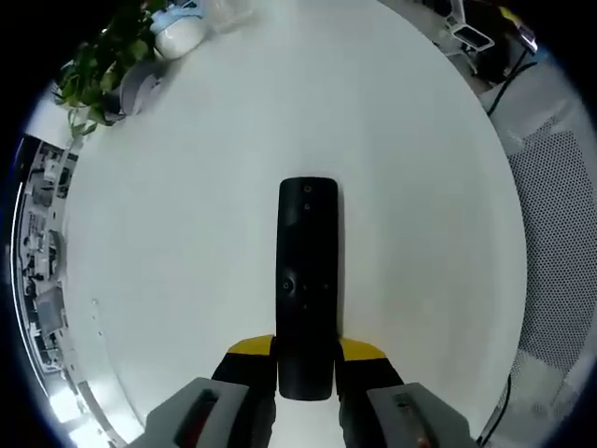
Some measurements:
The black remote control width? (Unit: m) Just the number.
0.036
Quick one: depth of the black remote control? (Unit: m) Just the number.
0.116
